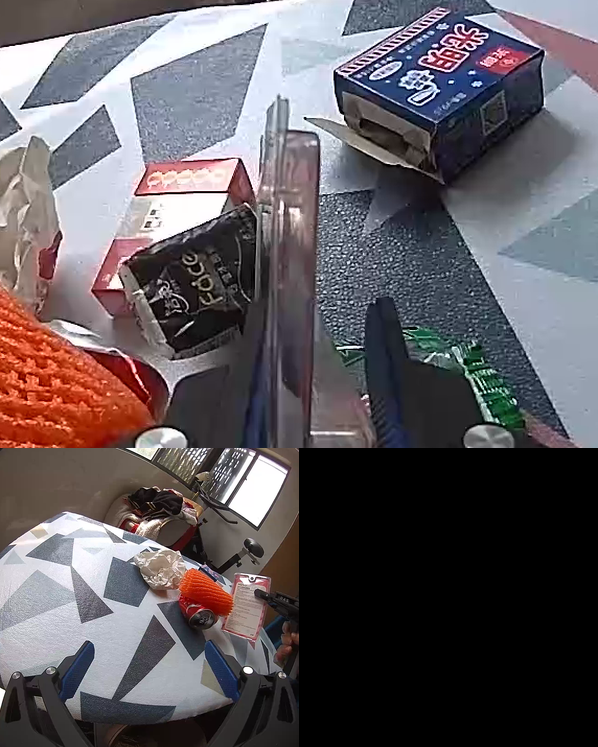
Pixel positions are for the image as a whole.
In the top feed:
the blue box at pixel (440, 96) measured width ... 9.6 centimeters.
